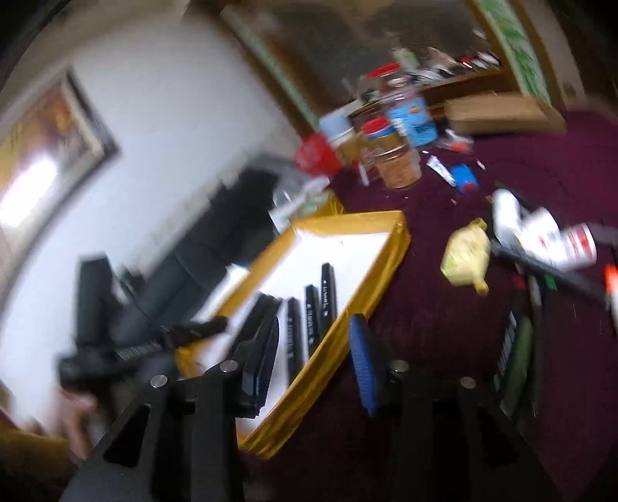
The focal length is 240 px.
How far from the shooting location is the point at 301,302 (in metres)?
0.314

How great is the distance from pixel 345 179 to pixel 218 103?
1.387 meters

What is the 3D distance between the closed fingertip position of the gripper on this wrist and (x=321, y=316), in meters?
0.132

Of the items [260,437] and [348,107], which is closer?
[260,437]

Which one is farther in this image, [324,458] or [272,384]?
[272,384]

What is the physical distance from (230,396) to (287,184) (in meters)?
1.378

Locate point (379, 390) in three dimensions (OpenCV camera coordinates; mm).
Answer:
(24, 44, 70)

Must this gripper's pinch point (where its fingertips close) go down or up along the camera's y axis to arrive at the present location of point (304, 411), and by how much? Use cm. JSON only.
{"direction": "down", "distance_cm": 9.7}

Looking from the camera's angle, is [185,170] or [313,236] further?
[185,170]

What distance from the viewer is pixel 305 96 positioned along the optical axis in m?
1.327

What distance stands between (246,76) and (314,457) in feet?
6.942

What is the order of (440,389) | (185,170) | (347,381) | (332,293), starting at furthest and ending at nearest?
1. (185,170)
2. (332,293)
3. (347,381)
4. (440,389)

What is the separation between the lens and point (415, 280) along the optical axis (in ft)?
0.823

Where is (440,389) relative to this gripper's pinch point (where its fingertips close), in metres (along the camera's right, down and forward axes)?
(0.045, 0.009, -0.064)

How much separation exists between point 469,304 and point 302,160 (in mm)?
1217

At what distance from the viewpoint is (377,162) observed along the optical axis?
0.404 metres

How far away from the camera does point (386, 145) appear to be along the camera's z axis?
0.370 m

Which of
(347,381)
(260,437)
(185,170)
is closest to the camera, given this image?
(260,437)

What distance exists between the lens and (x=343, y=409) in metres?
0.184

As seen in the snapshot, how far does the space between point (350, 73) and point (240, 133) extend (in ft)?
2.947

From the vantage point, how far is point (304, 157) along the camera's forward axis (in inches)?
48.30

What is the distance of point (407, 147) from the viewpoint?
1.219ft

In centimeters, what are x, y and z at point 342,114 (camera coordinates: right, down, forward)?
(7.4, -34.3, 48.1)

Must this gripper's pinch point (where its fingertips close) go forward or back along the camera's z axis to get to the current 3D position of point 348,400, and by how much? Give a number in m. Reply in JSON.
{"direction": "forward", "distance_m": 0.060}

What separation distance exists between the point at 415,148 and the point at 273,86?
1.457m

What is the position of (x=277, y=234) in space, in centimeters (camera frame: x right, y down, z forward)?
(-18.5, -14.9, 133.5)

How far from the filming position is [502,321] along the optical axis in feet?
0.506
